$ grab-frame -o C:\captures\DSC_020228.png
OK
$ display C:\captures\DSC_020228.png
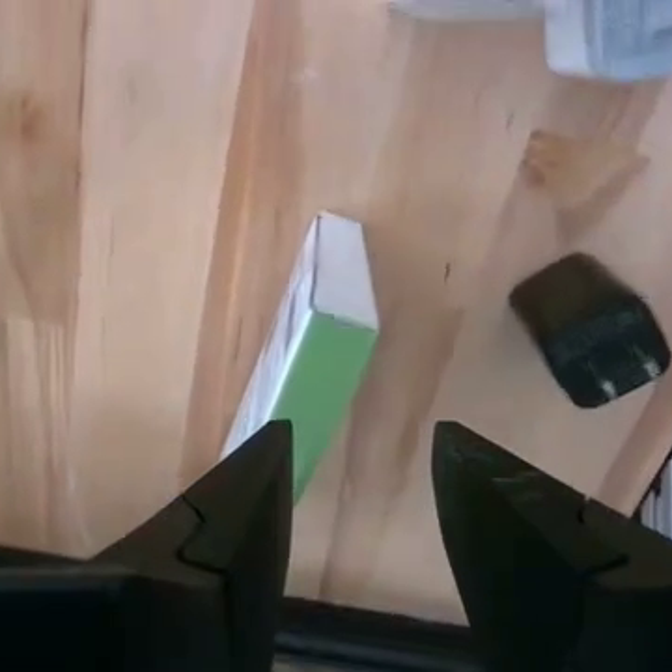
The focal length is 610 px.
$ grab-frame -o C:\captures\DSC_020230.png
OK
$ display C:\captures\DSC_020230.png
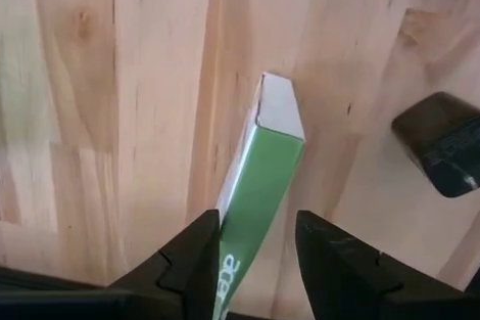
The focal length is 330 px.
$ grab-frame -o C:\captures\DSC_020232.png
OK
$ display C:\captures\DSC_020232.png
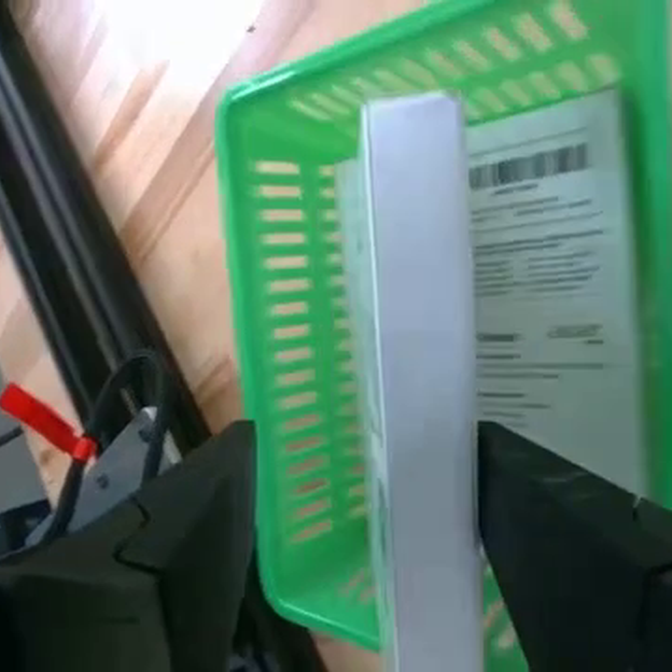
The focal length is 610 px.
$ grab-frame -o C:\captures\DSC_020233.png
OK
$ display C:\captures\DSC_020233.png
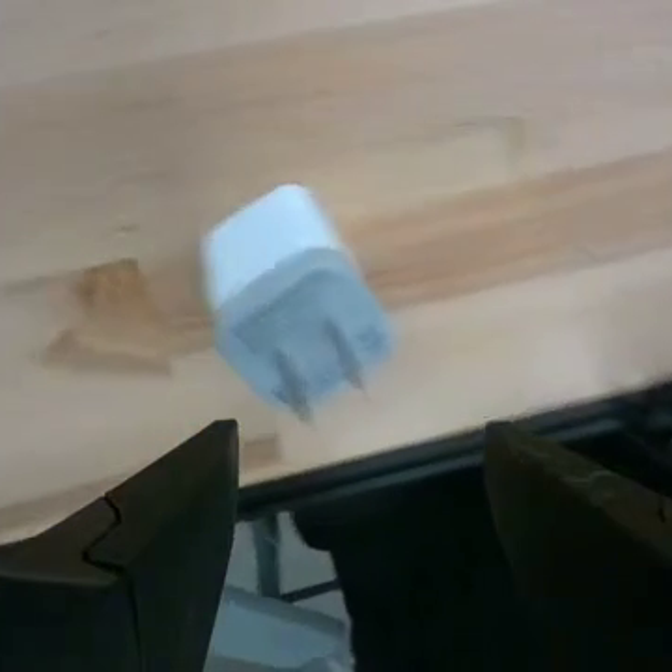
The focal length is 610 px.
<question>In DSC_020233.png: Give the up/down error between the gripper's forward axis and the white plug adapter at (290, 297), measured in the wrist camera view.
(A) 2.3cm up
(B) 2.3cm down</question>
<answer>A</answer>
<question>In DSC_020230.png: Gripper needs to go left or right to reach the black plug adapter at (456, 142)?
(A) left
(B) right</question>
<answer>B</answer>
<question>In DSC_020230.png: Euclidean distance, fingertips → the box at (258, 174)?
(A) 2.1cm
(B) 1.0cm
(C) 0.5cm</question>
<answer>A</answer>
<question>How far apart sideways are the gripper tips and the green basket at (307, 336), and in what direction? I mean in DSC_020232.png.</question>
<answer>1.1cm to the left.</answer>
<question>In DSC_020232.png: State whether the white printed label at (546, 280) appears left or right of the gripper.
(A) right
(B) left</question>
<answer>A</answer>
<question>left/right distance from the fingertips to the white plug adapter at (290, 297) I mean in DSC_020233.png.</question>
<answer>1.4cm to the left.</answer>
